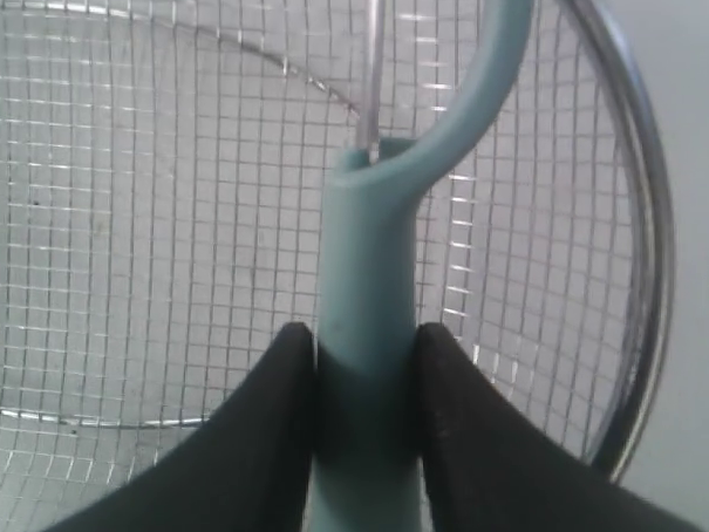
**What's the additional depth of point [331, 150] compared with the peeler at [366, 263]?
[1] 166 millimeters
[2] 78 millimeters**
2

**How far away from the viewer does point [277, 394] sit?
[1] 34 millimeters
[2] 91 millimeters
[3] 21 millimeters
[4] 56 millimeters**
2

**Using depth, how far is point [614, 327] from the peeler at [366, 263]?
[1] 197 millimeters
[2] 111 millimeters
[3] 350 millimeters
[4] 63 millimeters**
2

